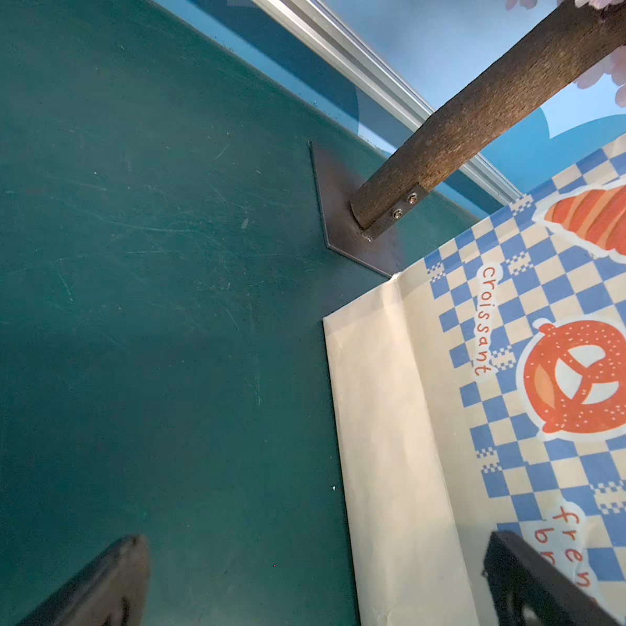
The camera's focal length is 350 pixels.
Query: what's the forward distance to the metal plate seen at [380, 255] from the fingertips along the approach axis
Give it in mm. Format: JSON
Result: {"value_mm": 326}
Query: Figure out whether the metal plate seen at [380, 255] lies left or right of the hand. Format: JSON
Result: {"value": "right"}
